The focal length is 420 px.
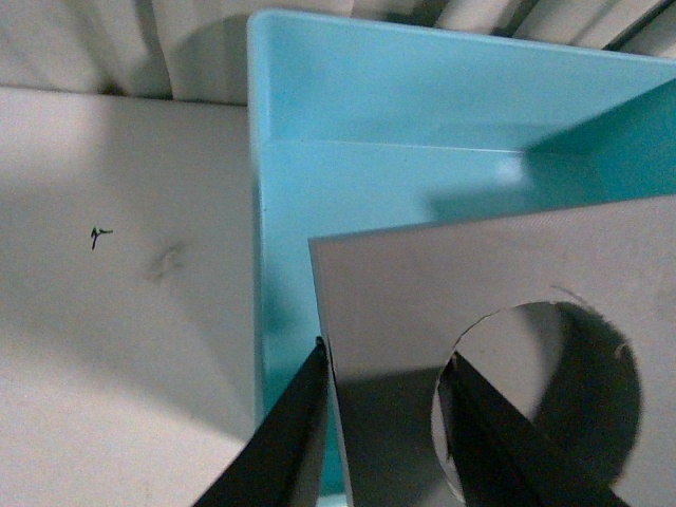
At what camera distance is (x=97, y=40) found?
25.8 centimetres

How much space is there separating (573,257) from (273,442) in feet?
0.252

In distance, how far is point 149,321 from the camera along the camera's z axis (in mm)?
253

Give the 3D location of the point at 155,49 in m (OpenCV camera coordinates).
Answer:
(-0.116, -0.134, 0.266)

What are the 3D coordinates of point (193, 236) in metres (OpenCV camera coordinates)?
(-0.095, -0.016, 0.279)

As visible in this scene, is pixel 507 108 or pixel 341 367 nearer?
pixel 341 367

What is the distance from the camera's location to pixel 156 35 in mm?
256

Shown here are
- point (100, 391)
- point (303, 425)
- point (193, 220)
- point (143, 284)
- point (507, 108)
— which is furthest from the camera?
point (507, 108)

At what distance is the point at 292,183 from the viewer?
301mm

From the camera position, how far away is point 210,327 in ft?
0.848

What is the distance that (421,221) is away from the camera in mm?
314

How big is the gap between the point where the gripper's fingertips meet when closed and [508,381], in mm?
37

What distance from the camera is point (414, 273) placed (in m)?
0.093

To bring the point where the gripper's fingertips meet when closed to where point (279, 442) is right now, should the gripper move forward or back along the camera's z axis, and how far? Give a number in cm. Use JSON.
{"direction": "back", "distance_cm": 3.3}

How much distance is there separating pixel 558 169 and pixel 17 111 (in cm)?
41.8

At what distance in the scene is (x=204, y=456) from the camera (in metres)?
0.232

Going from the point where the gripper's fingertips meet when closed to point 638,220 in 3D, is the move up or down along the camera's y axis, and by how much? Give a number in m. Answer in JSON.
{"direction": "up", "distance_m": 0.031}

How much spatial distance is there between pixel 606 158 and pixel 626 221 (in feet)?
1.025

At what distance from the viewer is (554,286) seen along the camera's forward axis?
96mm

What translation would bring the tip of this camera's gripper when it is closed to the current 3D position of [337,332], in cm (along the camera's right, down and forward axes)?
(-0.9, -0.6, -1.1)

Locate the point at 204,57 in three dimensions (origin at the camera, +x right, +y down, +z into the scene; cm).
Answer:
(-8.5, -12.9, 26.8)

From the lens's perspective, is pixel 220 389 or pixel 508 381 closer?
pixel 508 381

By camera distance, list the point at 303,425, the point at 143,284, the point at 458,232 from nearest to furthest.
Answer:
the point at 303,425, the point at 458,232, the point at 143,284

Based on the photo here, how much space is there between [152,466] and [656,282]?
0.240 metres

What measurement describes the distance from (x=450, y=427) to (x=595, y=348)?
0.044m

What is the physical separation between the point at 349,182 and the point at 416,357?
0.234 meters
